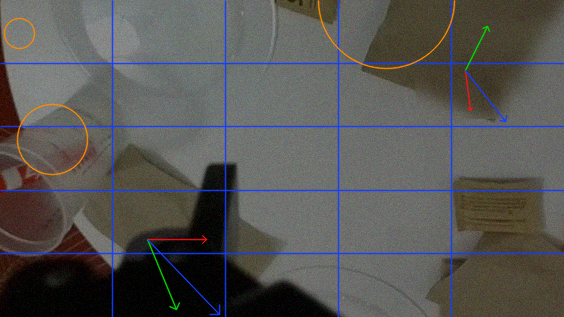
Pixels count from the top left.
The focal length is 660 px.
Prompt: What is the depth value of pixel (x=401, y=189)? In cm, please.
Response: around 54 cm

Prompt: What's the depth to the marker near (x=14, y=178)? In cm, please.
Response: around 52 cm

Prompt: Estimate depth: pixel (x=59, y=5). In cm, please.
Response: around 52 cm

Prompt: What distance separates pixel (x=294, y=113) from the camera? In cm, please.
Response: around 53 cm

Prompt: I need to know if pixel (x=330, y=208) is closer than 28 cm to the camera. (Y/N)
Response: N

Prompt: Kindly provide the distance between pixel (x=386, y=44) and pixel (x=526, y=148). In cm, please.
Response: around 13 cm

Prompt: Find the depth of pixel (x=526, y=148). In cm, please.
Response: around 50 cm

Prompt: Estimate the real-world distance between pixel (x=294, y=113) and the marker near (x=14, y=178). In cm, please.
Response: around 22 cm

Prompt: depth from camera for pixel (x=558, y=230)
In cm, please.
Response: around 53 cm

